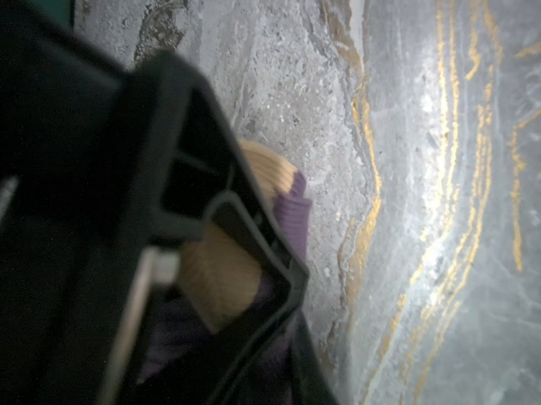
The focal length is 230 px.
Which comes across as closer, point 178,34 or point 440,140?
point 440,140

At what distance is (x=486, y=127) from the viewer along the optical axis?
0.084m

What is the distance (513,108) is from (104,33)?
0.192 m

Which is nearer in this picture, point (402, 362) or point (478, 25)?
point (478, 25)

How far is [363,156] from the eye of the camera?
96 mm

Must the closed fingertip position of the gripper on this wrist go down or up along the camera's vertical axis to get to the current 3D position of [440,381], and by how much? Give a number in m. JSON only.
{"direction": "down", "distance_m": 0.026}

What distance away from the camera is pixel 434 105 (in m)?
0.087

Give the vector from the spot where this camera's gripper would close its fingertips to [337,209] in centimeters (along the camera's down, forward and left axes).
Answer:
(-4.3, 0.6, -2.9)

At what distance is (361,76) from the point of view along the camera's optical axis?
0.302 feet

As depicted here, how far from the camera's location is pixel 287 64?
99 millimetres

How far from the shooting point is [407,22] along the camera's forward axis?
85 mm

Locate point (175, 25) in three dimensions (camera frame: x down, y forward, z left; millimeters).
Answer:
(-83, 110, 47)

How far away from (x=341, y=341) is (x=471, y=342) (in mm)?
52

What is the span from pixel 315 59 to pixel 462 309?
116mm

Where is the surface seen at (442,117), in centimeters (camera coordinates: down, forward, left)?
(-3.2, 8.7, -6.8)

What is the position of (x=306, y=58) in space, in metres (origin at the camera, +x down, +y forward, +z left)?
(-0.059, 0.097, -0.016)

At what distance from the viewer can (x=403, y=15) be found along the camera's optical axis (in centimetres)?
8.5

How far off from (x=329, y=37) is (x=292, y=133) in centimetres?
4.0

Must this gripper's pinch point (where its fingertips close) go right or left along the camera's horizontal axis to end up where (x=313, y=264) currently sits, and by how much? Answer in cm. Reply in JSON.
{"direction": "right", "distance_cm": 2.0}

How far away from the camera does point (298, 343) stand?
0.073 metres

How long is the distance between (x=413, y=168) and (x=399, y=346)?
74 mm

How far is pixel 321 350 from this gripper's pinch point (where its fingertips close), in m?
0.035

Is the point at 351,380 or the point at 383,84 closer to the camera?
the point at 383,84

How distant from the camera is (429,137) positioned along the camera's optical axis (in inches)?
3.51
